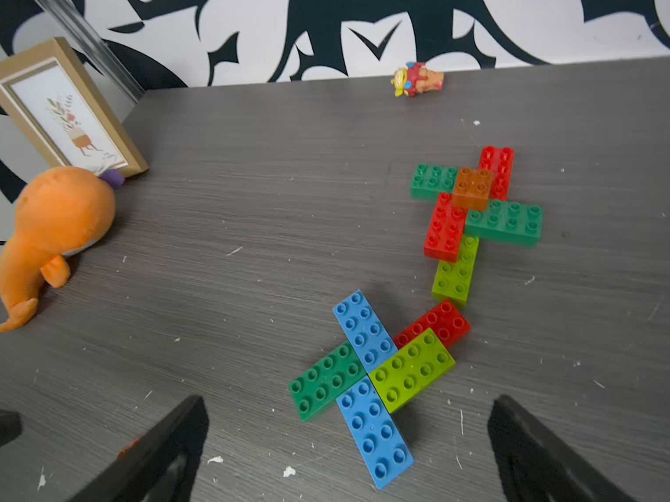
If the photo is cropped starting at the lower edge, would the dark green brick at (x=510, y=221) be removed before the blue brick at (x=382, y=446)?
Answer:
no
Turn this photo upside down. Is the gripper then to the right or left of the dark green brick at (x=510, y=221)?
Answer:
right
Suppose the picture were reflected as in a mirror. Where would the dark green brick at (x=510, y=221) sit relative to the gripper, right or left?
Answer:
left
